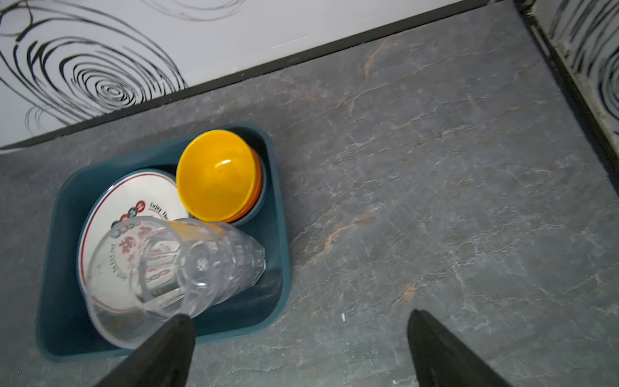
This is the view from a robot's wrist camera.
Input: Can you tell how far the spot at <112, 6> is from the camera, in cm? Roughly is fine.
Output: I'd say 34 cm.
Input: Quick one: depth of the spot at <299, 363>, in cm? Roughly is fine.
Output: Its depth is about 31 cm.
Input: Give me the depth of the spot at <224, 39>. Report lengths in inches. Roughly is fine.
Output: Somewhere near 16 in.
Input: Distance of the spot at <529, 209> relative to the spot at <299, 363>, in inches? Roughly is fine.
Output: About 13 in apart.
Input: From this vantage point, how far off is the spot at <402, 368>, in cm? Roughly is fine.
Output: Looks like 29 cm.
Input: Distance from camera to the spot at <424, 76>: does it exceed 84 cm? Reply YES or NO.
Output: NO
